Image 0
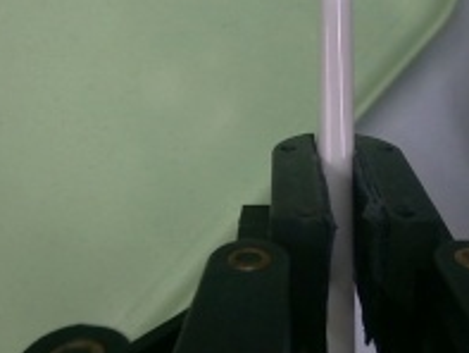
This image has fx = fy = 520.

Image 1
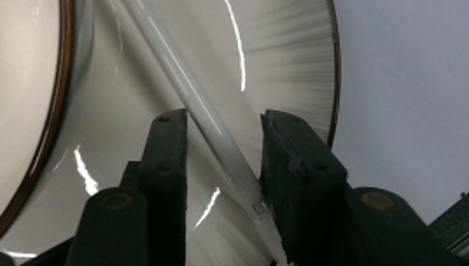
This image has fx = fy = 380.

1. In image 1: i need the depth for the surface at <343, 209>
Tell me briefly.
The camera depth at the surface at <343, 209> is 7.4 centimeters.
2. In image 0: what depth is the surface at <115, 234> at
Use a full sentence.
Relative to the camera, the surface at <115, 234> sits at a depth of 19.4 centimeters.
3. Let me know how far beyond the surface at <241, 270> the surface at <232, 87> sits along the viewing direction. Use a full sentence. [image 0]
Relative to the surface at <241, 270>, the surface at <232, 87> is further back by 12.0 centimeters.
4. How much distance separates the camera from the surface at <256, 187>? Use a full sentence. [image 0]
The surface at <256, 187> lies at roughly 18.7 centimeters from the camera.
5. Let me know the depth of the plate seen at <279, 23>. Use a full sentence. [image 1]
The plate seen at <279, 23> is at a depth of 12.1 centimeters.
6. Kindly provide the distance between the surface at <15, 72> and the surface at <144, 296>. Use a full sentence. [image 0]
The surface at <15, 72> and the surface at <144, 296> are 9.6 centimeters apart.
